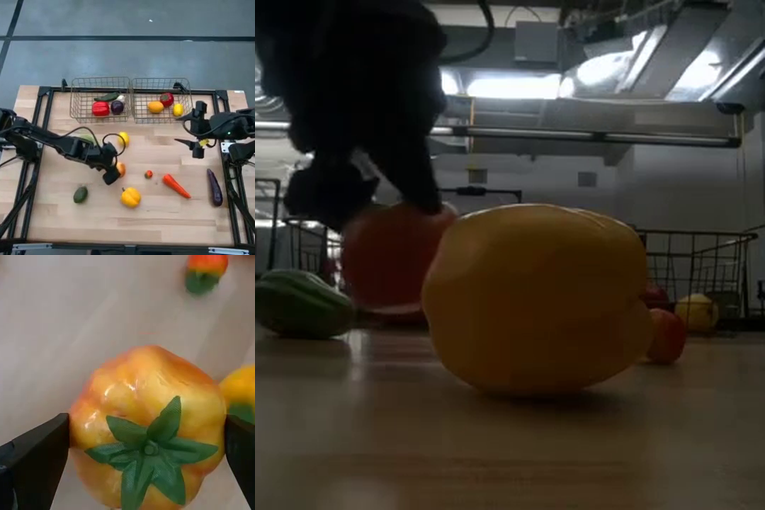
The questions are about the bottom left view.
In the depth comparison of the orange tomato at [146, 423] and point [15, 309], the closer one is the orange tomato at [146, 423].
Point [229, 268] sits 23.5 cm from the camera.
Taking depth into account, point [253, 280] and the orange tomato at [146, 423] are 23.6 cm apart.
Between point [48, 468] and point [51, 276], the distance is 14.3 cm.
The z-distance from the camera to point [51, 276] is 16.8 cm.
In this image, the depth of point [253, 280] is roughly 24.7 cm.
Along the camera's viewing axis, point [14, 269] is 15.8 cm out.
